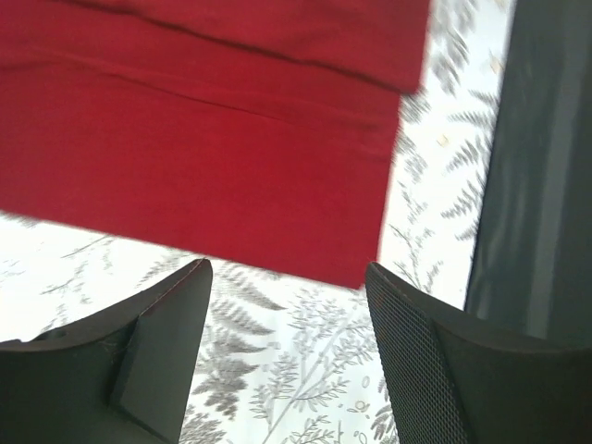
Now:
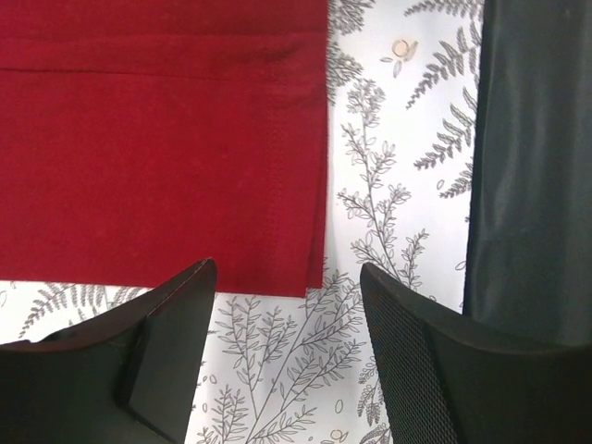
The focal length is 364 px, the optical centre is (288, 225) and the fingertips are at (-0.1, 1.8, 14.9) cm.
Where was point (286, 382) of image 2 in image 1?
[330, 356]
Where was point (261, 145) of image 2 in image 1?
[345, 181]
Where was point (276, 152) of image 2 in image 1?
[355, 187]
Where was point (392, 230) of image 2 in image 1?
[421, 256]
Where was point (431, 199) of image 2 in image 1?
[449, 239]
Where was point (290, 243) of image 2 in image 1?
[353, 252]
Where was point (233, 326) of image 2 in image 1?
[300, 306]
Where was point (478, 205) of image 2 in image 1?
[478, 250]
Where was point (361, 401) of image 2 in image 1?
[382, 381]
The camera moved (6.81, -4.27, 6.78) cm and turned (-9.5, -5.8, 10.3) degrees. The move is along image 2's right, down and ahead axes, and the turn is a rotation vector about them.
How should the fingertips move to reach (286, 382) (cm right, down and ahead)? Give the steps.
In image 1: (330, 356)
Lens distortion: small
Without the rotation = (330, 356) rotated by (9.5, 5.8, -10.3) degrees = (382, 281)
Parallax in y = 281 - 382 = -101 px
Pixels from centre = 281 - 225 = 56 px
Depth = (focal length * move down - pixels from centre * move ahead) / parallax = (364 * (-4.27) - 56 * 6.78) / (-101) = (-1554.28 - 379.68) / (-101) = -1933.96 / (-101) = 19.1 cm
Right of the camera = (x - centre x) * depth / focal length = (286 - 288) * 19.1 / 364 = -0.1 cm
Down from the camera = (y - centre y) * depth / focal length = (382 - 225) * 19.1 / 364 = 8.2 cm
Offset = (right, down, depth) - fingertips = (-0.1, 8.2, 19.1) - (-0.1, 1.8, 14.9) = (0.0, 6.4, 4.2) cm
If I closed now, would that point be between the fingertips? no
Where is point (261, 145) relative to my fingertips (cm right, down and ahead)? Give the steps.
In image 1: (345, 181)
Lens distortion: small
Without the rotation = (345, 181) rotated by (9.5, 5.8, -10.3) degrees = (371, 103)
Parallax in x = 371 - 261 = 110 px
Pixels from centre = 371 - 288 = 83 px
Depth = (focal length * move right - pixels from centre * move ahead) / parallax = (364 * 6.81 - 83 * 6.78) / 110 = (2478.84 - 562.74) / 110 = 1916.1 / 110 = 17.4 cm
Right of the camera = (x - centre x) * depth / focal length = (261 - 288) * 17.4 / 364 = -1.3 cm
Down from the camera = (y - centre y) * depth / focal length = (145 - 225) * 17.4 / 364 = -3.8 cm
Offset = (right, down, depth) - fingertips = (-1.3, -3.8, 17.4) - (-0.1, 1.8, 14.9) = (-1.2, -5.6, 2.5) cm
If I closed now, would that point be between the fingertips? no
